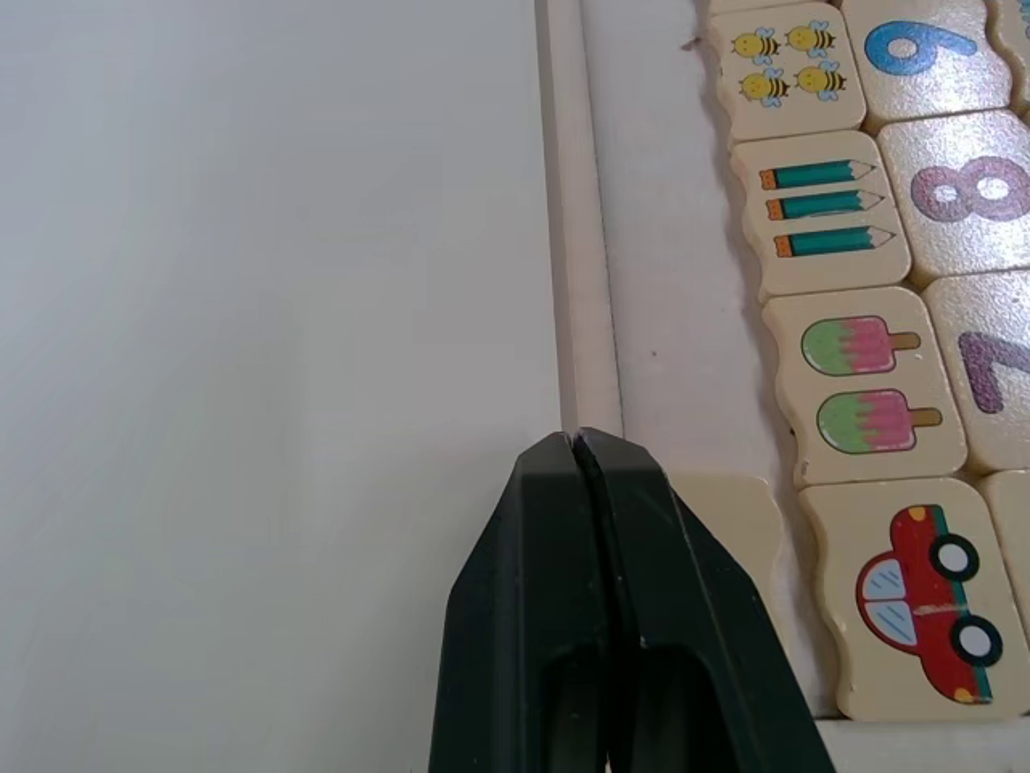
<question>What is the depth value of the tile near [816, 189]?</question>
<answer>Looks like 12.5 centimeters.</answer>
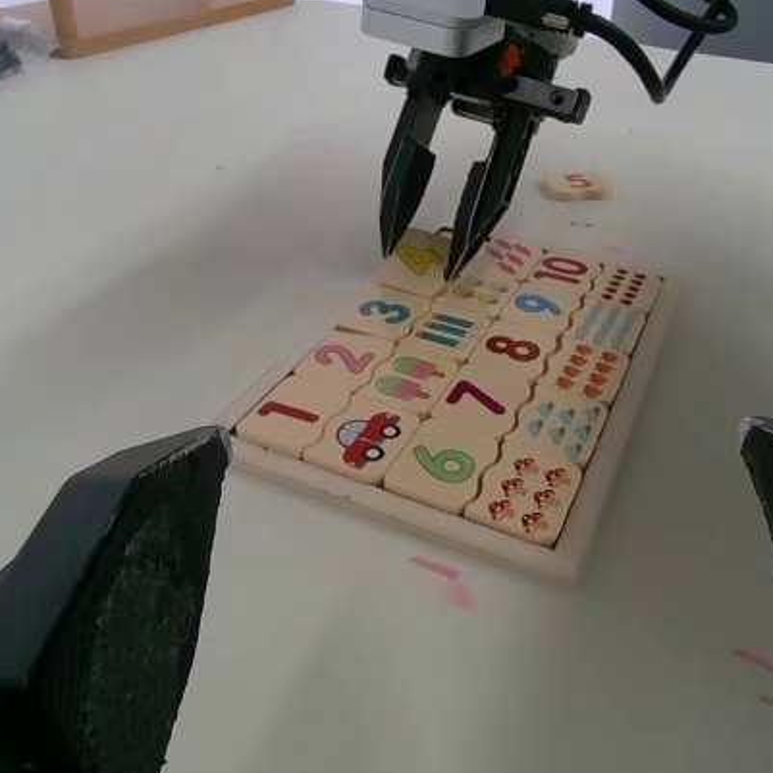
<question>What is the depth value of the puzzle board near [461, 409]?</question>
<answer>Looks like 26.5 centimeters.</answer>
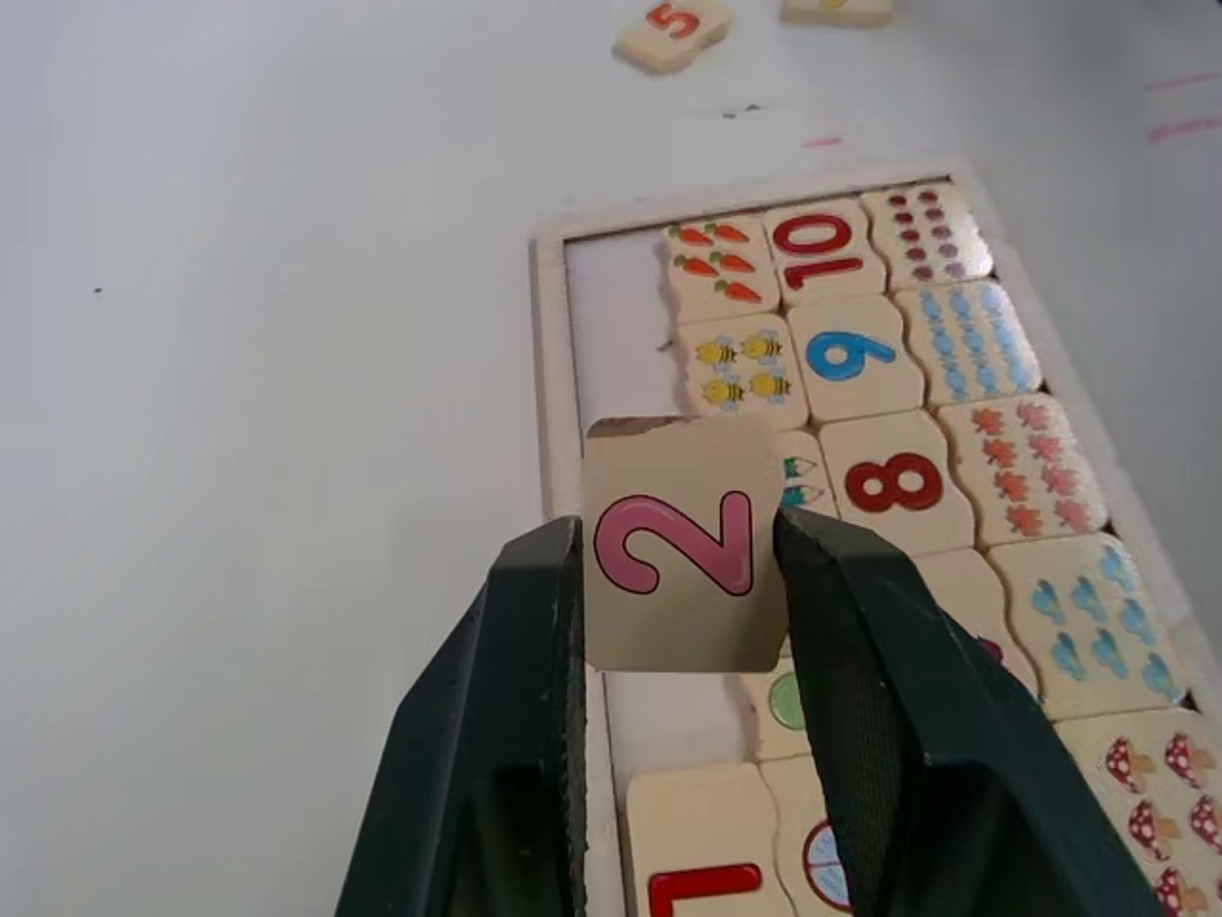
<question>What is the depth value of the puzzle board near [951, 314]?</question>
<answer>Looks like 19.0 centimeters.</answer>
